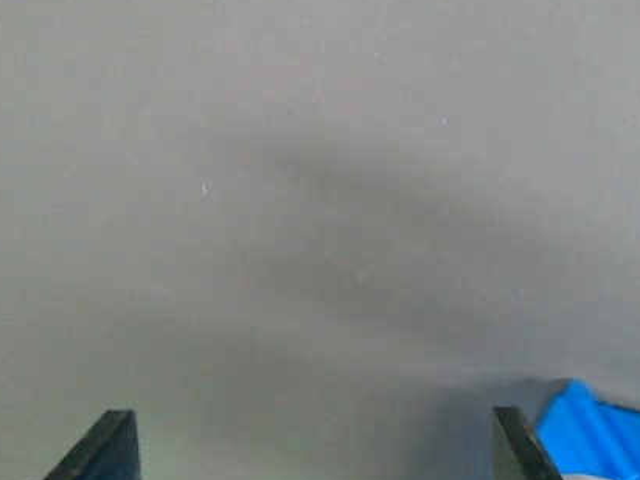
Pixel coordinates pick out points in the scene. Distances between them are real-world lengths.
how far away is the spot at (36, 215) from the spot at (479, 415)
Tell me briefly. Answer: Around 46.5 centimeters, point to point.
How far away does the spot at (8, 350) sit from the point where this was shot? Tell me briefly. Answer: Depth: 59.0 centimeters.
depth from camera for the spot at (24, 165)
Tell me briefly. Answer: 51.7 centimeters, roughly.
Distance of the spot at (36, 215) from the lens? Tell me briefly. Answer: Depth: 53.5 centimeters.
